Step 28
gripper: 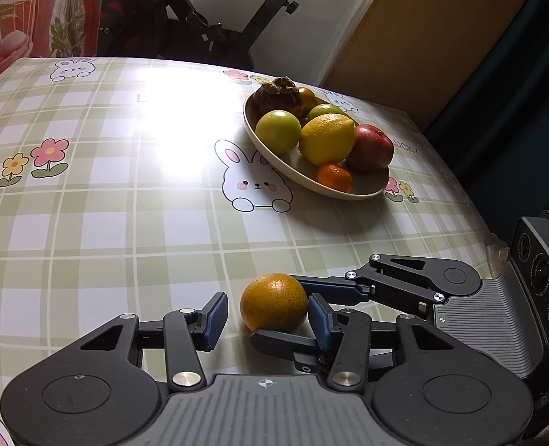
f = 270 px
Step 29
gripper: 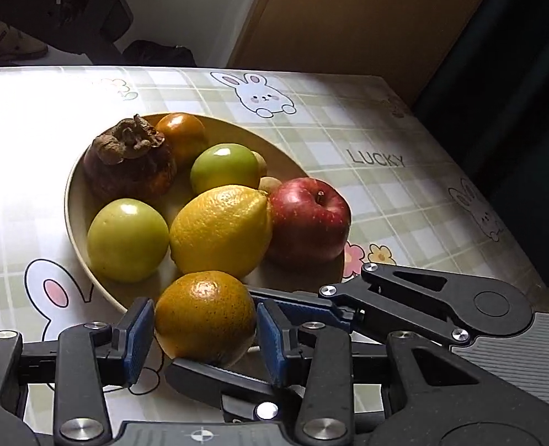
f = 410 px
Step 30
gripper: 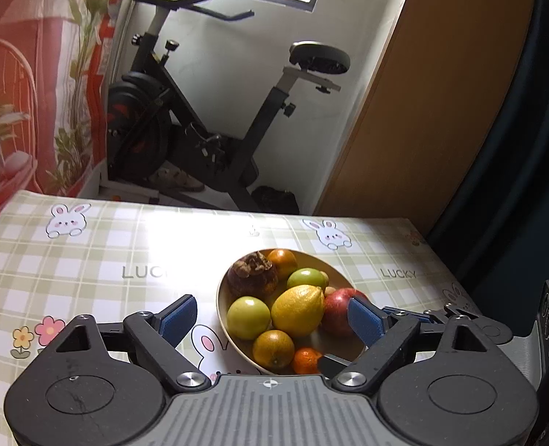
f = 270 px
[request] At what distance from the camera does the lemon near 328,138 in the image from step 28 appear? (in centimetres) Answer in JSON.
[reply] {"answer_cm": 26.2}
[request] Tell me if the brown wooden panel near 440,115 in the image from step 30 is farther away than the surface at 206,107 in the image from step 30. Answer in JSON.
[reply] {"answer": false}
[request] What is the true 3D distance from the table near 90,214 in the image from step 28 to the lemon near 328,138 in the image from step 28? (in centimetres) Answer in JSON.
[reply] {"answer_cm": 22.7}
